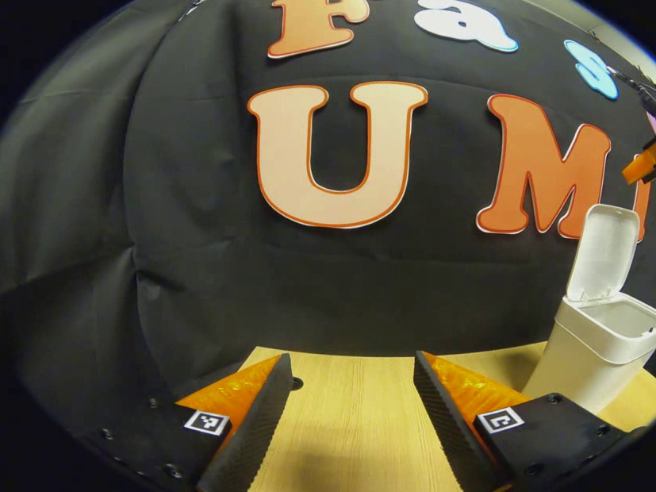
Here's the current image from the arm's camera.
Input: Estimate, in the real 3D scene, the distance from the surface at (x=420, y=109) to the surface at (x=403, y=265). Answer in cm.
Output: I'd say 33.6 centimeters.
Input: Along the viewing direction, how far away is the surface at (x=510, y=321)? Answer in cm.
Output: 47.9 centimeters from the camera.
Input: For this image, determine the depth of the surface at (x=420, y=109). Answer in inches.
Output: 14.3 inches from the camera.
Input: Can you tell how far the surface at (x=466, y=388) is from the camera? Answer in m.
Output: Somewhere near 0.087 meters.
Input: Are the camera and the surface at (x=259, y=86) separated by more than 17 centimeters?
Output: Yes
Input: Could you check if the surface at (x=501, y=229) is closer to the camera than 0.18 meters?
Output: No
